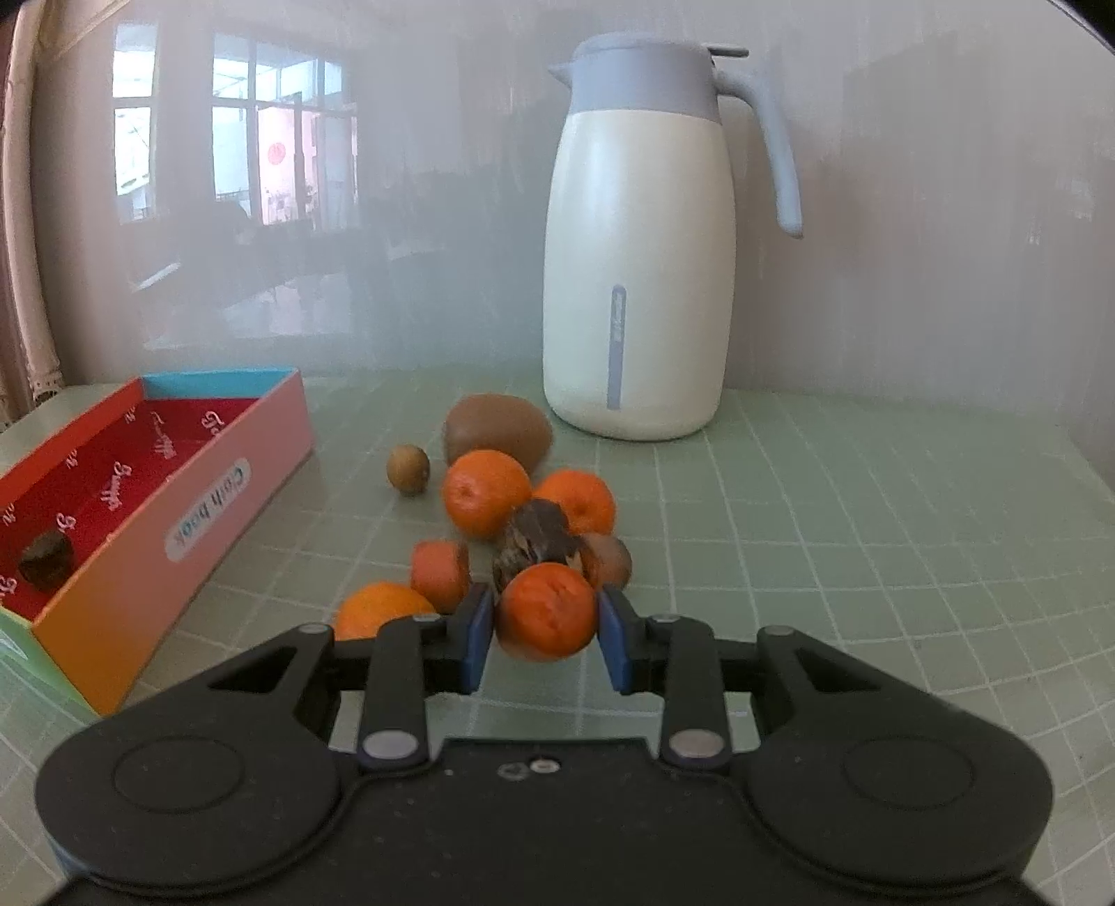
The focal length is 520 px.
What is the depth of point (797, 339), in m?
0.40
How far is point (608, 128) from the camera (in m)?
0.25
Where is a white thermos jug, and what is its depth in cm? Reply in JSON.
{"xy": [640, 224], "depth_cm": 26.7}
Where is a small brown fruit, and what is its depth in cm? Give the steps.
Pixel: (408, 463)
Edges: (408, 444), (408, 495)
Size in pixels = 495 - 444 = 51 px
True size ~ 2.8 cm
Distance from the camera = focal length * true size / size in pixels = 520 * 2.8 / 51 = 28.5 cm
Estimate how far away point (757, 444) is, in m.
0.33
